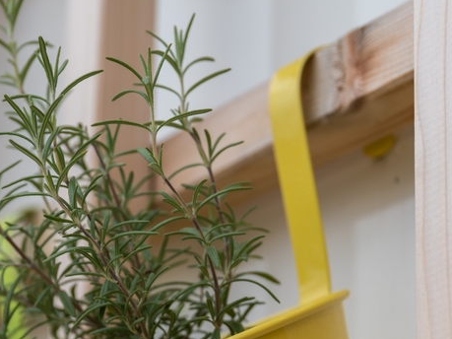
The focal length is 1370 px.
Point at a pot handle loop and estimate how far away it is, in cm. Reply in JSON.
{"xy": [297, 181], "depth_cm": 56.5}
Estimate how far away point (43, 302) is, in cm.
58.3
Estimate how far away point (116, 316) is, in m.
0.55
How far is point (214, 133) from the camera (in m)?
0.65
